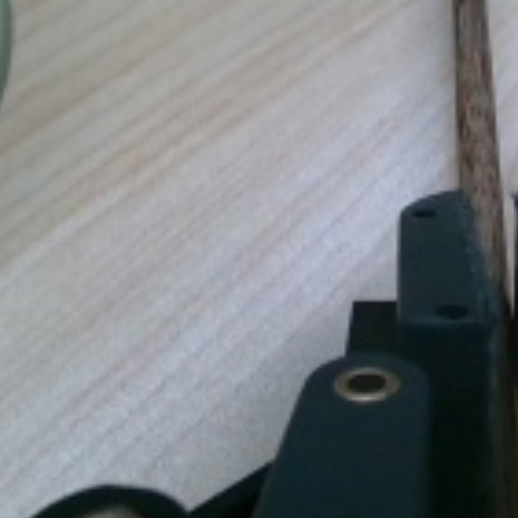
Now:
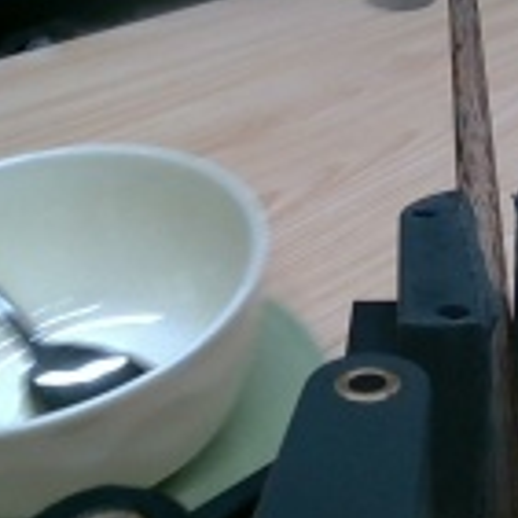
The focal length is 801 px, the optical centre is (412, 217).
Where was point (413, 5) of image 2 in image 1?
out of view
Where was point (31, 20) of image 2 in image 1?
out of view
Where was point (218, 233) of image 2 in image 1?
out of view
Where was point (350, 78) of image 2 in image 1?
out of view
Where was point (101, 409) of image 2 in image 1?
out of view
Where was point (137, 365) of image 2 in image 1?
out of view
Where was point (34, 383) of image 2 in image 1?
out of view
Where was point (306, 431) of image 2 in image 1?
on the gripper
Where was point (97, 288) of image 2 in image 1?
out of view
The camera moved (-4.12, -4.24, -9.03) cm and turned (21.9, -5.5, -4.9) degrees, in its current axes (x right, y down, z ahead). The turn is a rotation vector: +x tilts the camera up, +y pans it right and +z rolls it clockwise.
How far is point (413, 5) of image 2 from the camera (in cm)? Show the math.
Match in image 1: out of view, so can't triangulate
Depth by eye ≈ 55.9 cm
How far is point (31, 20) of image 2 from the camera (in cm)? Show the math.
Match in image 1: out of view, so can't triangulate
Depth by eye ≈ 185.1 cm
